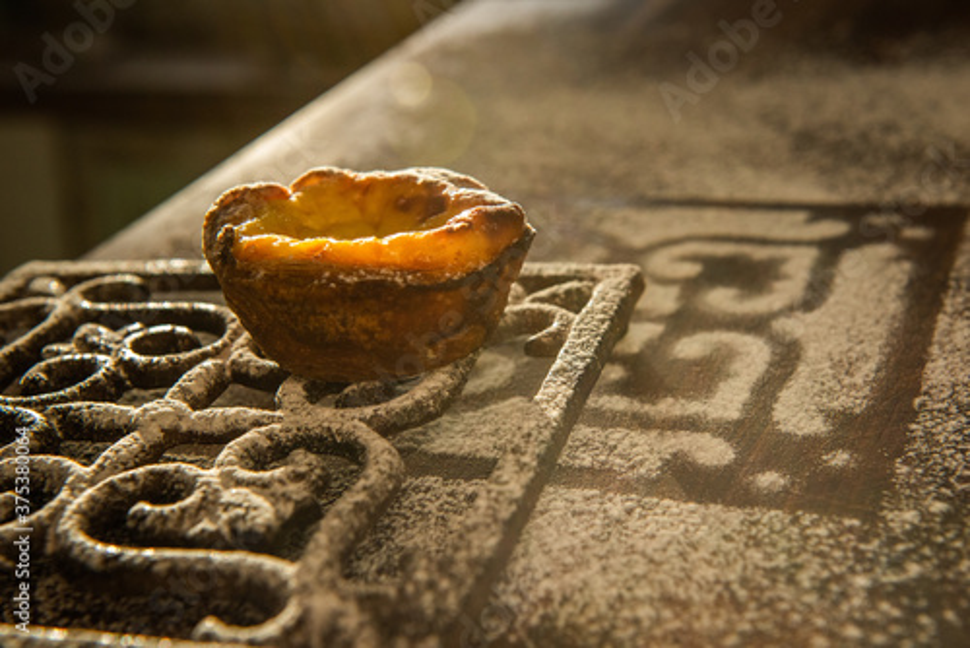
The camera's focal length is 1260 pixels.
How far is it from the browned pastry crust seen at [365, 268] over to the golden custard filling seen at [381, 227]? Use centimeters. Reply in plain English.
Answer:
That's roughly 2.9cm.
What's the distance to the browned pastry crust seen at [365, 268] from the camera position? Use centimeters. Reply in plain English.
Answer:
27.3cm or so.
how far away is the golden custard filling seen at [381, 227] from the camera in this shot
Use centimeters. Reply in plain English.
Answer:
It's about 30.0cm away.
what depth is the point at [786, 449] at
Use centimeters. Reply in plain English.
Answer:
The point at [786, 449] sits about 27.5cm away.
